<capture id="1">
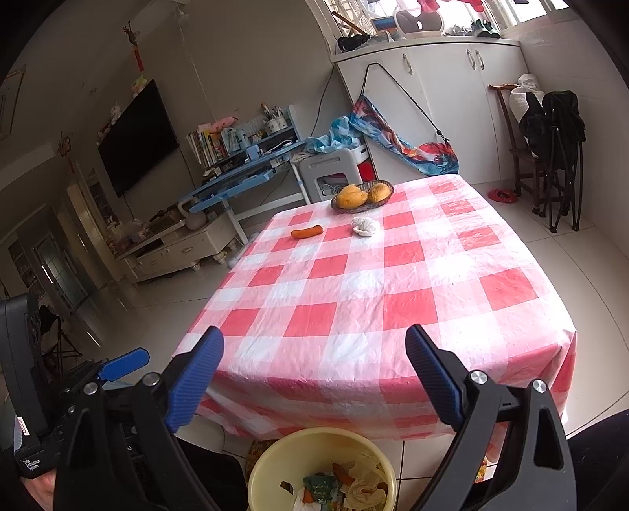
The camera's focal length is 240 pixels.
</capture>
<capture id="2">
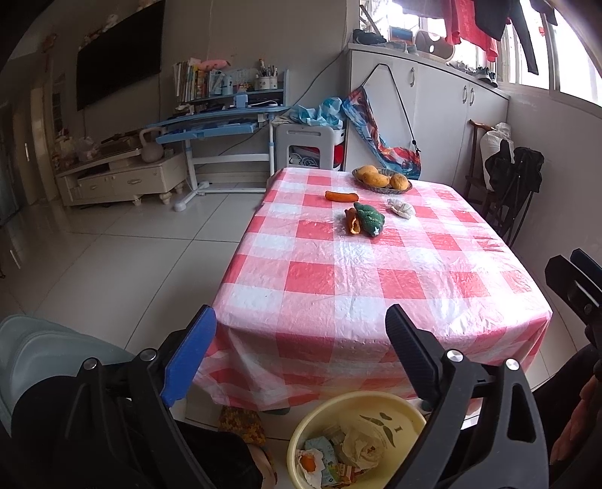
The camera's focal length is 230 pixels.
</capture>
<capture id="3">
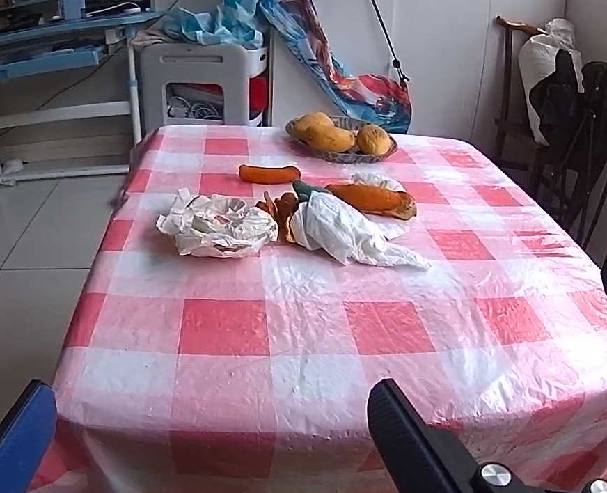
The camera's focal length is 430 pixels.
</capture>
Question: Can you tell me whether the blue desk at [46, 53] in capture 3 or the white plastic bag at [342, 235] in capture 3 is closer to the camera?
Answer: white plastic bag

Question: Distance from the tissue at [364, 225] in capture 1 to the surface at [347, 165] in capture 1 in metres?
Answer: 0.933

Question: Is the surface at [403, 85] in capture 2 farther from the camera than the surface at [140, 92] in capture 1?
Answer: no

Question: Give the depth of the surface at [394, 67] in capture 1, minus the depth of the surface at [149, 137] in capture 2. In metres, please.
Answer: -0.300

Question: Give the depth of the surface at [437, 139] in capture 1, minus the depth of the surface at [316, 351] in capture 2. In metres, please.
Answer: 0.853

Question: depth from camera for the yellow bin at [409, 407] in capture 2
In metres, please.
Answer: 0.263

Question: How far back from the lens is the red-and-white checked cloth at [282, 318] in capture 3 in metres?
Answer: 0.287

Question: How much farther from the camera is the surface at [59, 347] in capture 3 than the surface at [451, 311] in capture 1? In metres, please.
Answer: 0.549

